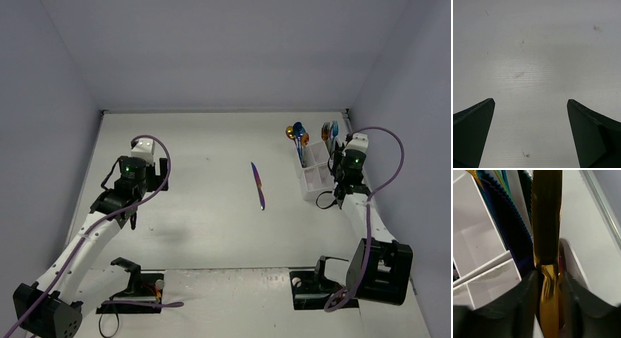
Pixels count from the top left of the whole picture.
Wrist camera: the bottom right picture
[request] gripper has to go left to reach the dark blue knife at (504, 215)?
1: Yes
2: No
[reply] 1
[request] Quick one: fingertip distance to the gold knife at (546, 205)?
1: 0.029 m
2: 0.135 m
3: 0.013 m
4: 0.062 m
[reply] 4
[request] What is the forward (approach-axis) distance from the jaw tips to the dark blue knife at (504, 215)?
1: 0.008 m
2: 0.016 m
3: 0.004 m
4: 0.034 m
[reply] 4
